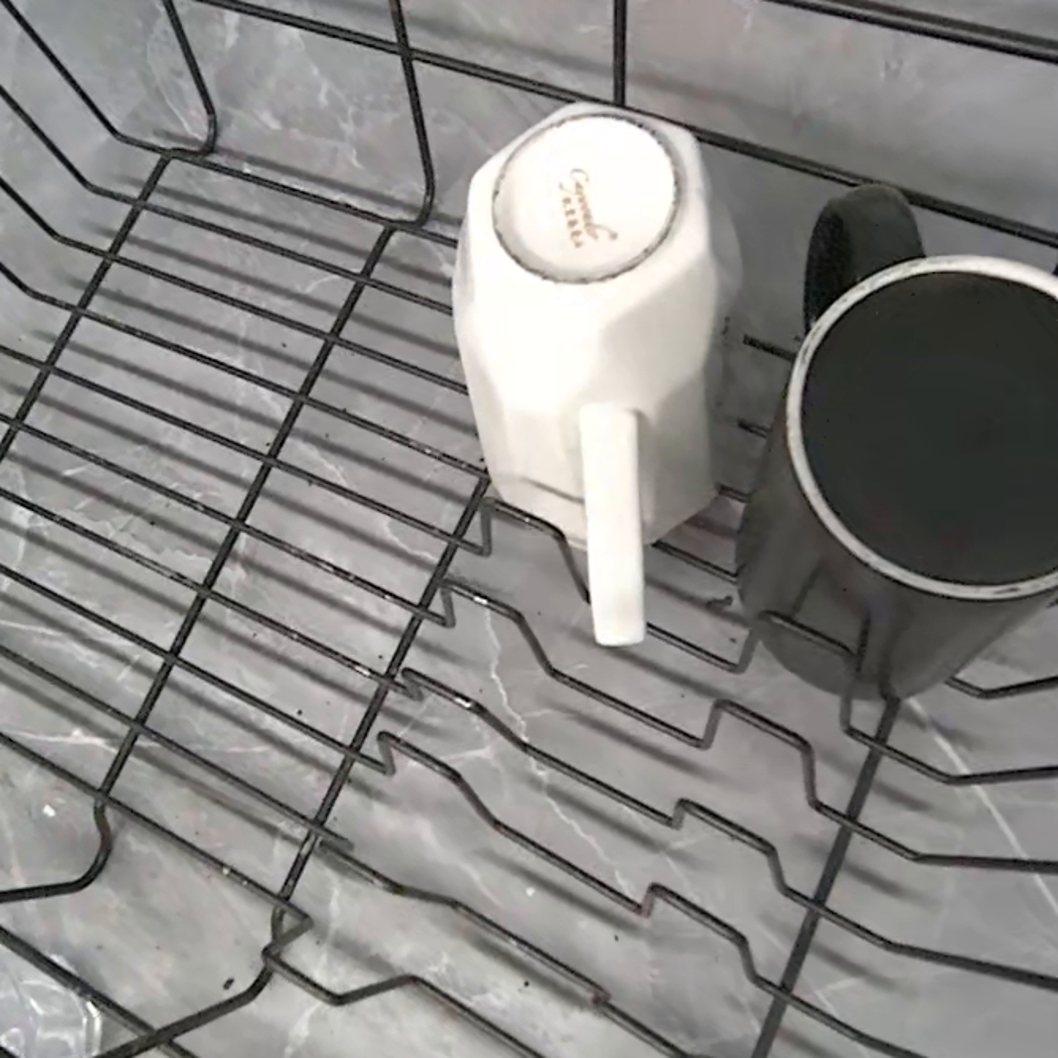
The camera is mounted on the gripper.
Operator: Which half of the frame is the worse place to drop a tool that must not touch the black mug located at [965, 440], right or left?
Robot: right
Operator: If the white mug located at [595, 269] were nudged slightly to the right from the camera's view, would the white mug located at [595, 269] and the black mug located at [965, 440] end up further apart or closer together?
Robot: closer together
